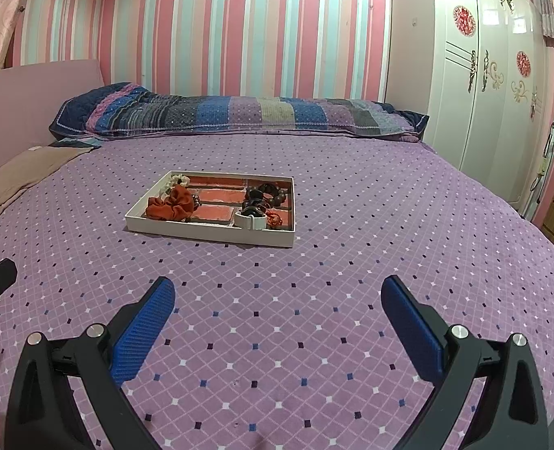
Find the depth of the point at (x=277, y=171). Answer: From the viewpoint of this photo, the point at (x=277, y=171) is 743 millimeters away.
Who's closer to the camera, the point at (x=139, y=325) or the point at (x=73, y=180)? Answer: Measured from the camera, the closer of the point at (x=139, y=325) and the point at (x=73, y=180) is the point at (x=139, y=325).
I'd like to know the distance between the point at (x=377, y=9) and the point at (x=454, y=142). Answer: A straight line from the point at (x=377, y=9) to the point at (x=454, y=142) would be 1187 millimeters long.
What's the camera depth reading for the point at (x=320, y=353)? Answer: In camera coordinates, the point at (x=320, y=353) has a depth of 268 millimeters.
distance camera the point at (x=219, y=191) Answer: The point at (x=219, y=191) lies at roughly 618 millimeters from the camera.
Report the depth value at the point at (x=377, y=9). Answer: The distance between the lens and the point at (x=377, y=9) is 1286 millimeters.
